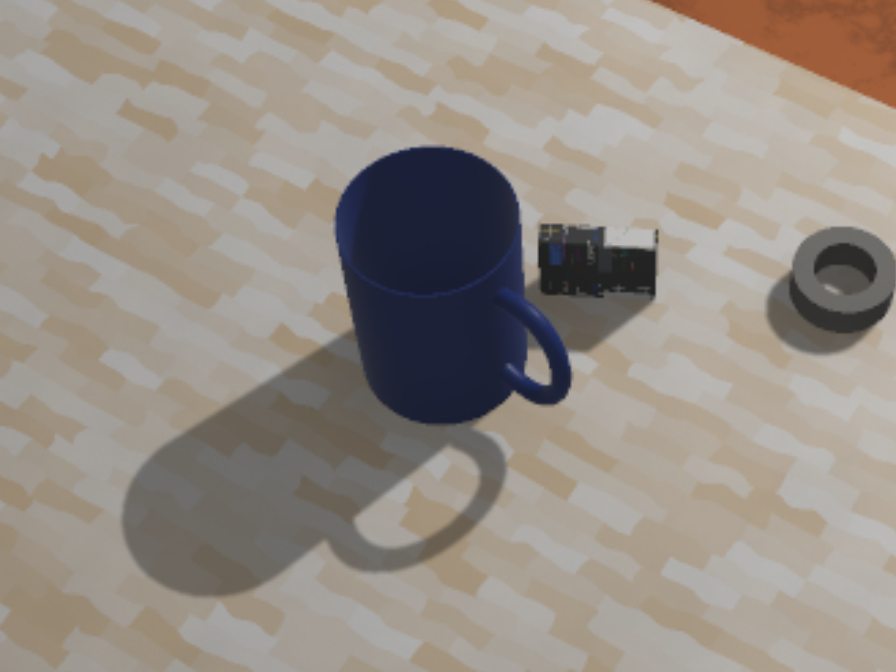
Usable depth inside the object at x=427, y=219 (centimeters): 11.3
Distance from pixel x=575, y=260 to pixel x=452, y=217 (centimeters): 6.7
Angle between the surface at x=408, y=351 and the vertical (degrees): 0
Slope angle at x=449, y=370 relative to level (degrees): 90
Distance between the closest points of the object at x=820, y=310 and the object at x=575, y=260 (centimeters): 6.9
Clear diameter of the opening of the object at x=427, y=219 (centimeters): 8.4
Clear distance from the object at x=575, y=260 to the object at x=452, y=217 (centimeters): 1.8
